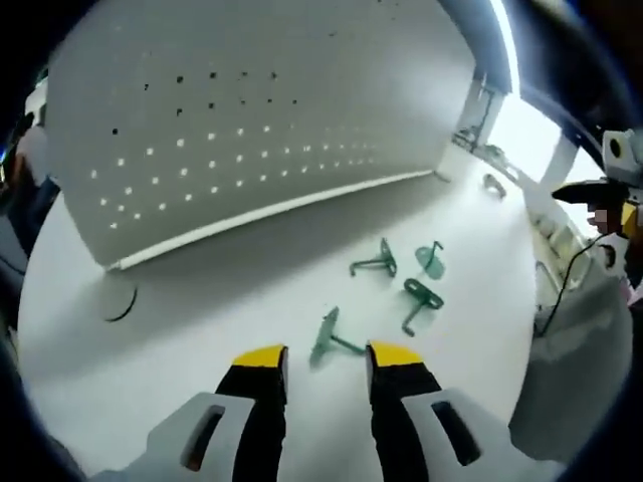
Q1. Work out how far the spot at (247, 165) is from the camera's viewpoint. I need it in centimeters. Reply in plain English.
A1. From the viewpoint of this photo, the spot at (247, 165) is 18.0 cm away.

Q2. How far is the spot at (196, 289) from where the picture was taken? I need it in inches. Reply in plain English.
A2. From the lens, the spot at (196, 289) is about 6.0 in away.

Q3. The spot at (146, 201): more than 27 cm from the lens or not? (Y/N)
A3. N

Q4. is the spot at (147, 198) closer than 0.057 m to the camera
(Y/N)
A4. N

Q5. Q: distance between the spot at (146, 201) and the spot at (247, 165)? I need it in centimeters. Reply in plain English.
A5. The spot at (146, 201) and the spot at (247, 165) sit about 9.9 cm from each other.

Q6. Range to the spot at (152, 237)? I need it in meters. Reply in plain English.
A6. The depth of the spot at (152, 237) is 0.151 m.

